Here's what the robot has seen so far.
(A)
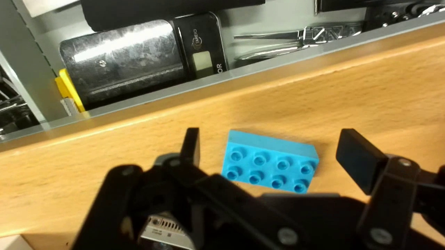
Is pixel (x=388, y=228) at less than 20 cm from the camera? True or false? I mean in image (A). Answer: true
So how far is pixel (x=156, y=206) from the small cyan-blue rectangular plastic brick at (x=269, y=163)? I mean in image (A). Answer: 10.0 cm
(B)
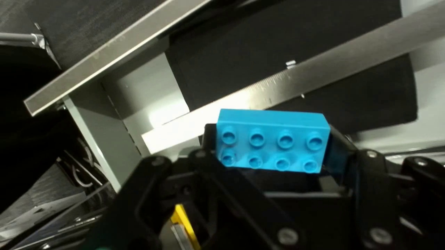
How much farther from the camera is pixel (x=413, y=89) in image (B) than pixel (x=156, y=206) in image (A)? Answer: 8.8 cm
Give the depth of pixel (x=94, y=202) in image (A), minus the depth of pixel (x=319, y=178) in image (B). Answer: -17.4 cm
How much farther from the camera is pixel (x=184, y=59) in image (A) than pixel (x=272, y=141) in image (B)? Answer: 18.2 cm
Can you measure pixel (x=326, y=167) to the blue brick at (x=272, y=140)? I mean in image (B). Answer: 3.9 cm
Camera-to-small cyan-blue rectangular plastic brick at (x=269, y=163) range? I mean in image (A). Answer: 19.1 cm
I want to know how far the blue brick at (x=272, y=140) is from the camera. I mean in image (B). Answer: 14.9 cm
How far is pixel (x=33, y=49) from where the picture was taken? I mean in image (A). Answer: 34.7 cm
